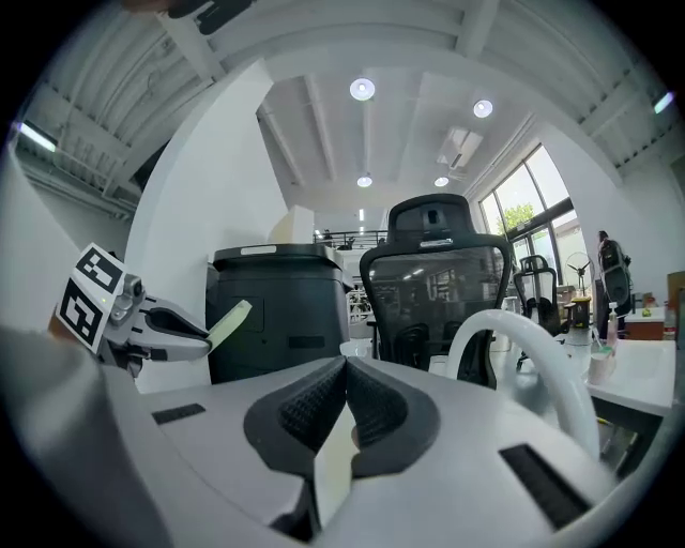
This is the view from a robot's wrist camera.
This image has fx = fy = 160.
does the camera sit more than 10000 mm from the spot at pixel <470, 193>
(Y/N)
N.
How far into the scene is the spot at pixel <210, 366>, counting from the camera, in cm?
About 48.2 cm.
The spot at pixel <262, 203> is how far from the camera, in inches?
About 83.1 in.
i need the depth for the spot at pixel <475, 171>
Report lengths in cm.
About 407.3 cm.
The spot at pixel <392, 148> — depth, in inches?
About 179.0 in.
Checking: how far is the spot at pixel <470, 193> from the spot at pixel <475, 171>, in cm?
About 94.2 cm.
